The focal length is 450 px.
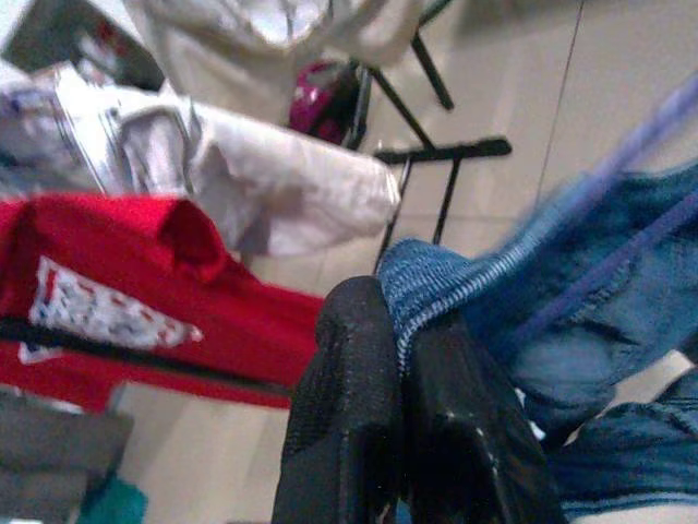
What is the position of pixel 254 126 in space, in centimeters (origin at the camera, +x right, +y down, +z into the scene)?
(-10.2, -14.1, 46.1)

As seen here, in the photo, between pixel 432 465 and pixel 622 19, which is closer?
pixel 432 465

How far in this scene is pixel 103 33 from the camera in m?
1.02

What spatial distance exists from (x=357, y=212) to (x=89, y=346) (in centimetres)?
36.0

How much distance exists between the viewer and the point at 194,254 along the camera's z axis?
1.464 ft

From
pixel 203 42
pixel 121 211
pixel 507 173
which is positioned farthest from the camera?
pixel 507 173

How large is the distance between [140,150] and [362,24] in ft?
1.51

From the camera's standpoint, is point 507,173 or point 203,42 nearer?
point 203,42

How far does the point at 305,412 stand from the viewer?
2.46 inches

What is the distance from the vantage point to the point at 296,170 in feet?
1.65

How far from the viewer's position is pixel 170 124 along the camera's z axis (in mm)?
418

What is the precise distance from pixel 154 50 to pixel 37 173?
30.2 centimetres

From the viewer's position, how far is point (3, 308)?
46.2 centimetres

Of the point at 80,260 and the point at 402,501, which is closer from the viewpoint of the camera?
the point at 402,501

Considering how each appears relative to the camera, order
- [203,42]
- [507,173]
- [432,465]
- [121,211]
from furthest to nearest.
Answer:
1. [507,173]
2. [203,42]
3. [121,211]
4. [432,465]

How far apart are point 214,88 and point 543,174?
2.136ft

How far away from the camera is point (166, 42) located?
27.34 inches

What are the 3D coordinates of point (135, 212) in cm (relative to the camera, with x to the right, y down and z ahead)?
(-19.0, -4.3, 38.9)

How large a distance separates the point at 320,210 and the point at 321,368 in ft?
1.67

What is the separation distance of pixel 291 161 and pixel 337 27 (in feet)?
1.12

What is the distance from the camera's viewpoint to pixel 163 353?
1.885ft

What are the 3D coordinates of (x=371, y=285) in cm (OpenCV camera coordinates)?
(0.3, 0.4, 7.7)

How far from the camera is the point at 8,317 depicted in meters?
0.47
